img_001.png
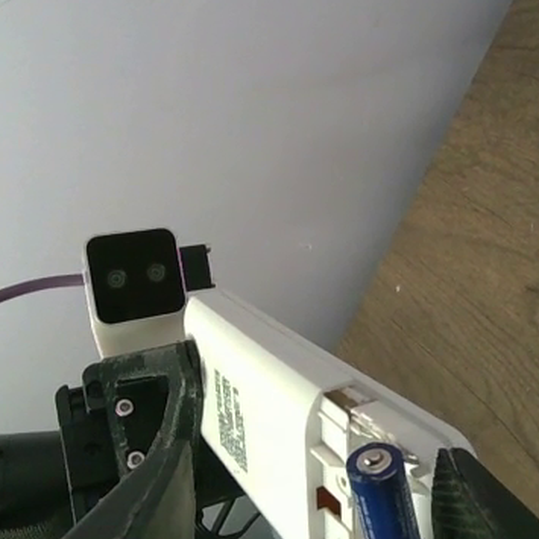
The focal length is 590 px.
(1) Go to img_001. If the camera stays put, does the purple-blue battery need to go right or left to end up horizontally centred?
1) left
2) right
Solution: 1
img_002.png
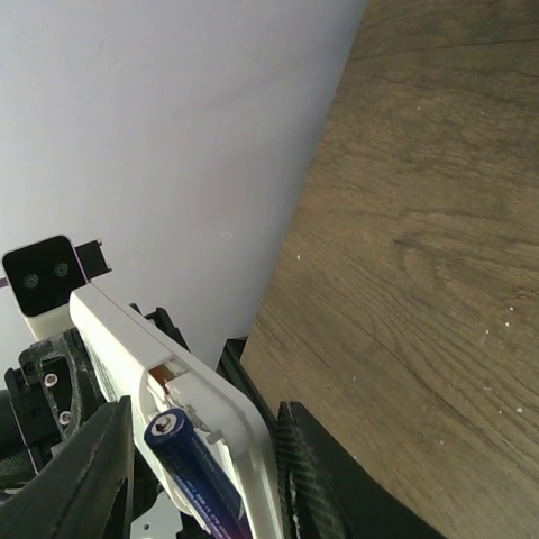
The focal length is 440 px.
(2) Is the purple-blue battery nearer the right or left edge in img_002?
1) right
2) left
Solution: 2
